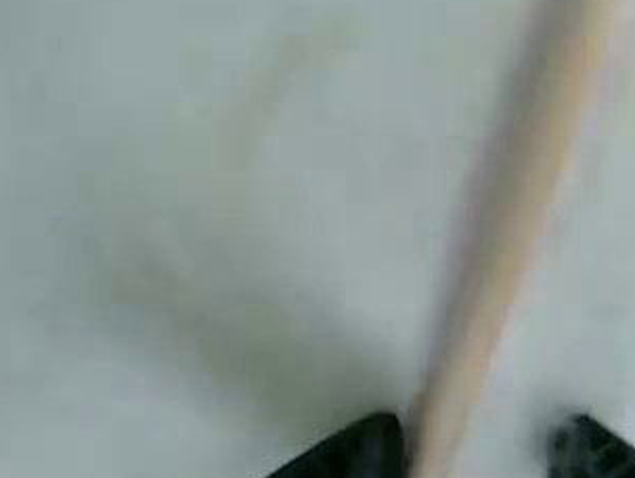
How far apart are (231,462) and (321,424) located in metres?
0.01

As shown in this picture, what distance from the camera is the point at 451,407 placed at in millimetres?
136

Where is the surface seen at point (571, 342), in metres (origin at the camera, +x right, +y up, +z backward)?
(0.036, -0.015, -0.131)

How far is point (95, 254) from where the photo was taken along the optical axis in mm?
133

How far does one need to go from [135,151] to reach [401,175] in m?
0.03

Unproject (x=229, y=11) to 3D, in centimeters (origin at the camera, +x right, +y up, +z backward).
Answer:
(-1.0, 2.7, -12.1)

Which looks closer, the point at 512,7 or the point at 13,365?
the point at 512,7

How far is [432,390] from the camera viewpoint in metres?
0.14

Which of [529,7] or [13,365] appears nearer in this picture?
[529,7]

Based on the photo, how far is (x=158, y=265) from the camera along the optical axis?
0.437ft

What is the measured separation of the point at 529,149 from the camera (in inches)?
4.84

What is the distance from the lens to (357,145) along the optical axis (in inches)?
4.92

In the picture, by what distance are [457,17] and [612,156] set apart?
0.03 metres

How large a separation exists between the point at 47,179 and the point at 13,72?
13 mm

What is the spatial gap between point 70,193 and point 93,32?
0.068 ft

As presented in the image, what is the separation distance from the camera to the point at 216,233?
131 millimetres

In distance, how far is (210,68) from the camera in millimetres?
123

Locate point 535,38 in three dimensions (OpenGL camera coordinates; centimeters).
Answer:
(2.7, 2.5, -11.8)

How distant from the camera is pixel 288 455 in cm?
14.2

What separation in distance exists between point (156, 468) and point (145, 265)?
0.107 feet
